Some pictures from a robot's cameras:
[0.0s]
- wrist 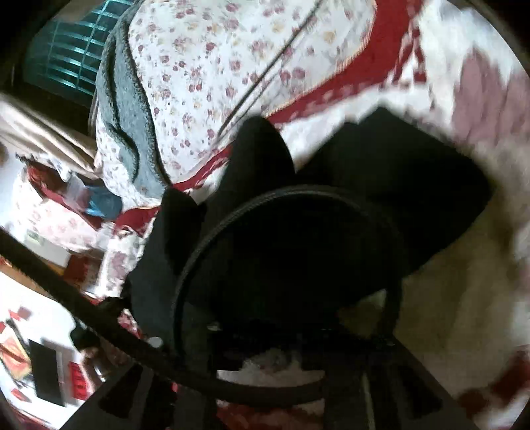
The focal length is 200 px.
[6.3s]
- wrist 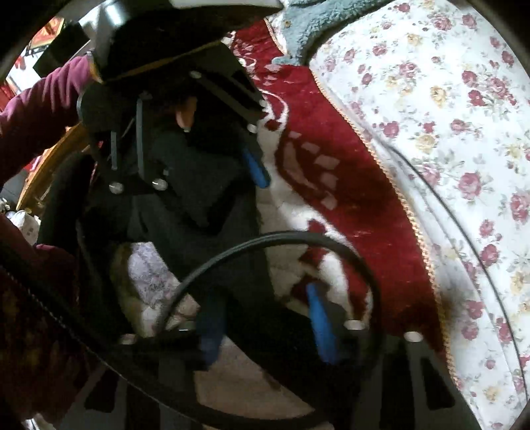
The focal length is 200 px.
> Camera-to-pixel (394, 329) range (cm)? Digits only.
15.2
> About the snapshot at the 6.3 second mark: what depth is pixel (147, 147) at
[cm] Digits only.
9.8
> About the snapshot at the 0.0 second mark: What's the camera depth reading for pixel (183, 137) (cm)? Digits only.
46.9
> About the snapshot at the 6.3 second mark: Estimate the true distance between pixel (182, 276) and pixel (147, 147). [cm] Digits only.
10.5
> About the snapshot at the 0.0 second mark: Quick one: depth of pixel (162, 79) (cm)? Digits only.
37.6
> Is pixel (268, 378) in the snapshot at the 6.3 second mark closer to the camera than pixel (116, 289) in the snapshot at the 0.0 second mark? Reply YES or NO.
YES
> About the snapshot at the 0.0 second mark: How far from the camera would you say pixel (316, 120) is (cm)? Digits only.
19.9
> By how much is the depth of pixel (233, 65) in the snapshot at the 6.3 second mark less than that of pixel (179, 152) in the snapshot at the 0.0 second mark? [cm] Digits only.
38.9
